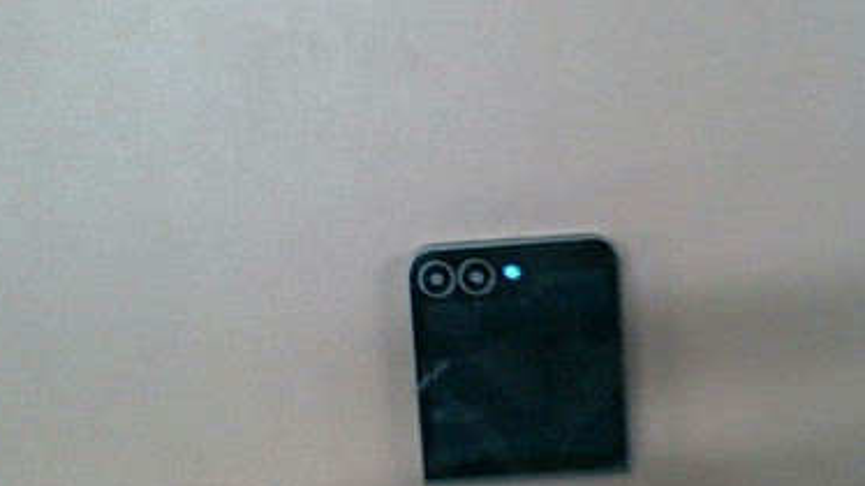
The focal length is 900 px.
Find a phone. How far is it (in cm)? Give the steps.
Position in the image: (519, 322)
Opposite edges: (512, 242), (527, 475)
Apparent size = sqrt((527 - 512)**2 + (475 - 242)**2) = 233 px
Actual size ~ 8.2 cm
Depth = focal length * actual size / apparent size = 900 * 8.2 / 233 = 31.7 cm
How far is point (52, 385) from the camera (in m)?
0.319
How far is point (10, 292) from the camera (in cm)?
31.4
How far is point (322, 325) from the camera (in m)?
0.315
